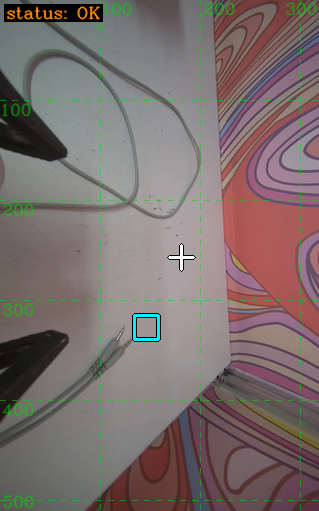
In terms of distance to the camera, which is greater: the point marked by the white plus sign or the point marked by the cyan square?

The point marked by the white plus sign

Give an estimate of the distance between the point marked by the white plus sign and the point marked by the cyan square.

0.113 m

